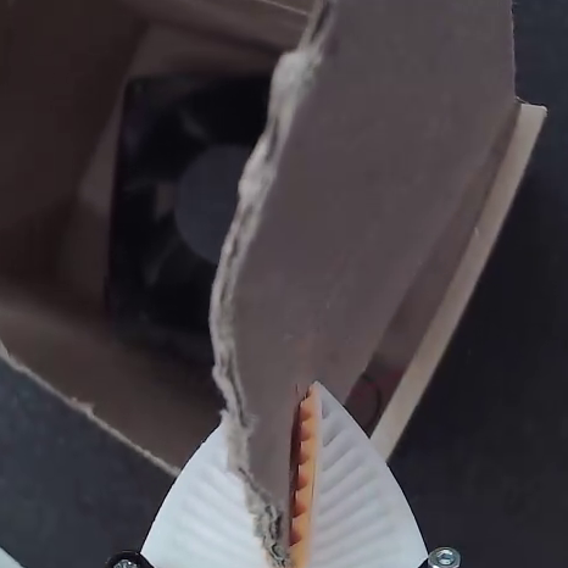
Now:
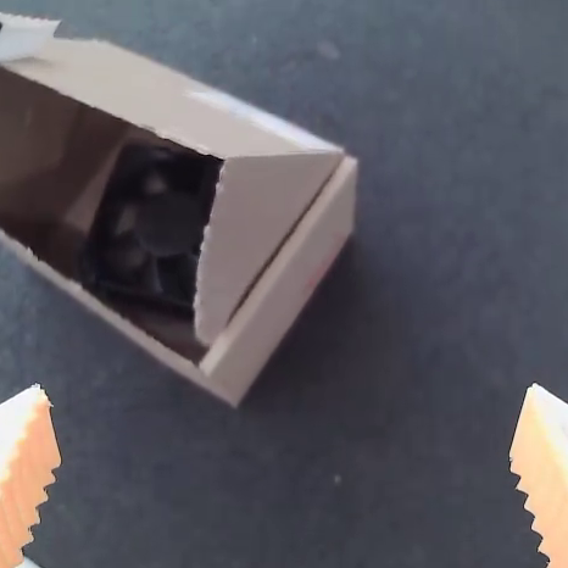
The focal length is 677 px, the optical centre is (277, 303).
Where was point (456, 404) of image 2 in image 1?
out of view
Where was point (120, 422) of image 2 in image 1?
hidden
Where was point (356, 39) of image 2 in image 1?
out of view
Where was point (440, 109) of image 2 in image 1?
out of view
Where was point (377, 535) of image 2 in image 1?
out of view
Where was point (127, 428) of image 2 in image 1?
hidden
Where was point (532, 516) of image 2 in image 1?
out of view
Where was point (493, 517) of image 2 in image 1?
out of view
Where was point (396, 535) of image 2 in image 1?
out of view
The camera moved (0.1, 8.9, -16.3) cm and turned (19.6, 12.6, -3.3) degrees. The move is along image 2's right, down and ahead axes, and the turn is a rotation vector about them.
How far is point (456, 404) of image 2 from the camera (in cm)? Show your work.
Match in image 1: out of view, so can't triangulate
Depth by eye: about 36.3 cm
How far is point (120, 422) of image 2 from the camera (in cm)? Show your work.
Match in image 1: hidden, so can't triangulate
Depth by eye: about 37.5 cm
